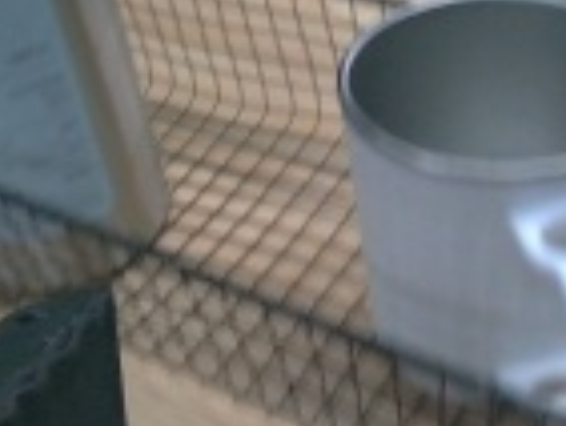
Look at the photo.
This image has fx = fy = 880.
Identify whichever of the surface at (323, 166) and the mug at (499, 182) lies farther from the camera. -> the surface at (323, 166)
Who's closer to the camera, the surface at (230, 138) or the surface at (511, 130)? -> Going with the surface at (511, 130).
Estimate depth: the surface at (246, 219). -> I'd estimate 35.8 cm.
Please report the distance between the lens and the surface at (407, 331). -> It's roughly 25.0 cm from the lens.
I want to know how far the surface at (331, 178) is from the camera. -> I'd say 36.9 cm.
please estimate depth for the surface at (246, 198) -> 36.7 cm from the camera.
